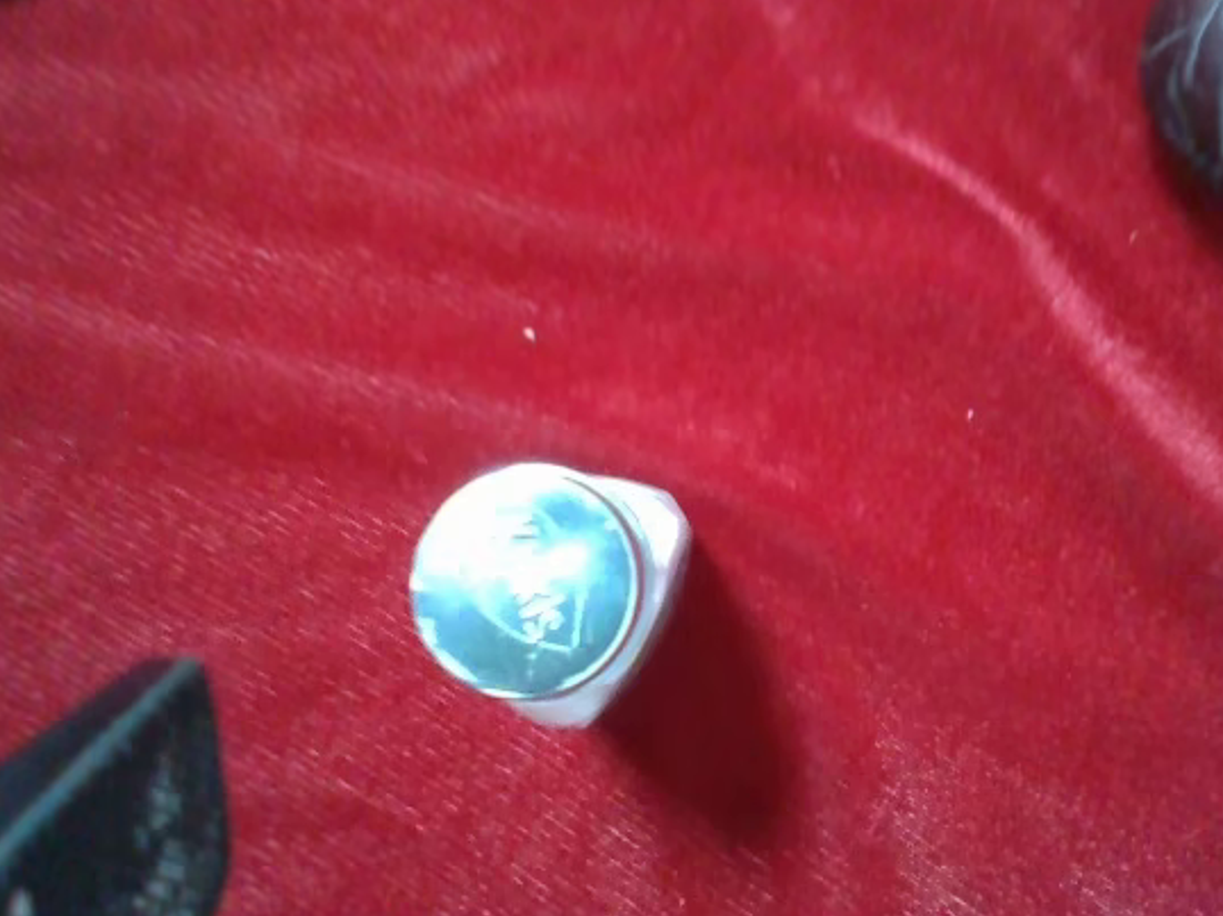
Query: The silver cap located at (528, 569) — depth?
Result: 18.5cm
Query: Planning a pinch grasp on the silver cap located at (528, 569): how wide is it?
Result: 3.1cm
